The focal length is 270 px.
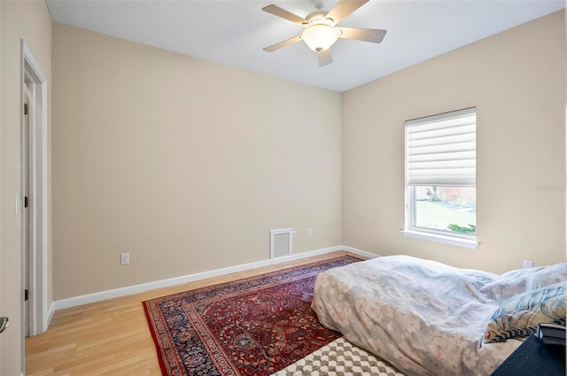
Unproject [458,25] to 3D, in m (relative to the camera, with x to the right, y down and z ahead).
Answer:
(1.75, -1.63, 2.68)

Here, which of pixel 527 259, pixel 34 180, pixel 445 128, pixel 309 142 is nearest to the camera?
pixel 34 180

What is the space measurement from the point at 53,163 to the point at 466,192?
446 cm

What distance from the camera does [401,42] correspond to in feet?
9.87

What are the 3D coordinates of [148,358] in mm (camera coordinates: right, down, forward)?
(-941, 1191, 1868)

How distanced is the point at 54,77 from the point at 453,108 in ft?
14.1

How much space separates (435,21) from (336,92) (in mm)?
2123

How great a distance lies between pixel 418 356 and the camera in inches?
62.3

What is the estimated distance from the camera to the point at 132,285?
9.70 ft

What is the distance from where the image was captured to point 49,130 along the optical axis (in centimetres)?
245

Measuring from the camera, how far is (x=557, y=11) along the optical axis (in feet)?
8.16

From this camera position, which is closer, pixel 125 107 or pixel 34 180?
pixel 34 180

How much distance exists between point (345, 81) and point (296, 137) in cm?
116

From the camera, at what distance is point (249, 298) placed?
2787 mm

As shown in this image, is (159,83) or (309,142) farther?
(309,142)

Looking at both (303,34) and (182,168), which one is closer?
(303,34)

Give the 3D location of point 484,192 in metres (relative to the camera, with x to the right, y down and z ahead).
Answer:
(2.25, 0.05, 3.01)

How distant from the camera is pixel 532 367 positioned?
0.76 m

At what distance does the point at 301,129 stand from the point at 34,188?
3.25m

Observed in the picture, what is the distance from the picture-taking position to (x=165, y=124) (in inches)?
123

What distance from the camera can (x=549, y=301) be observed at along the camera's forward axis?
4.13ft

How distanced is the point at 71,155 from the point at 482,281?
12.6ft

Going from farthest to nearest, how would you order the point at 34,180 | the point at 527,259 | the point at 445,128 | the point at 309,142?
the point at 309,142
the point at 445,128
the point at 527,259
the point at 34,180
